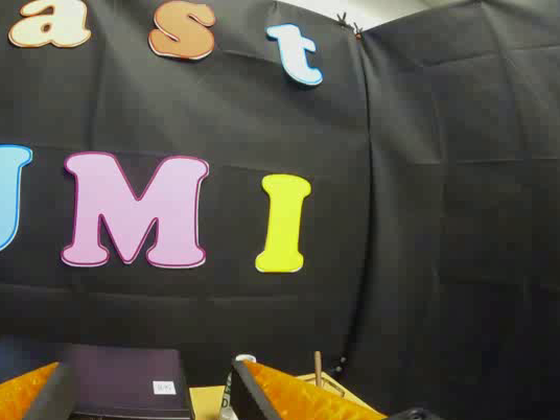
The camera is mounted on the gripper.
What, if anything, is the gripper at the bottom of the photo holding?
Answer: Nothing that can be seen
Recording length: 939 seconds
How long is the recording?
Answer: 939 seconds
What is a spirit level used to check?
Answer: A spirit level is used to check whether a surface is perfectly horizontal or vertical.
For the log: distance between the spot at column 124, row 417 and the spot at column 285, row 17?
Answer: 57.3 in
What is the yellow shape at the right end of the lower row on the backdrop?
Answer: A letter I
Would you say the spot at column 124, row 417 or the spot at column 270, row 412 is farther from the camera?
Answer: the spot at column 124, row 417
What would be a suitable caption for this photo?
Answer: Colourful cut-out letters decorate a black cloth backdrop above a gripper's open fingers.
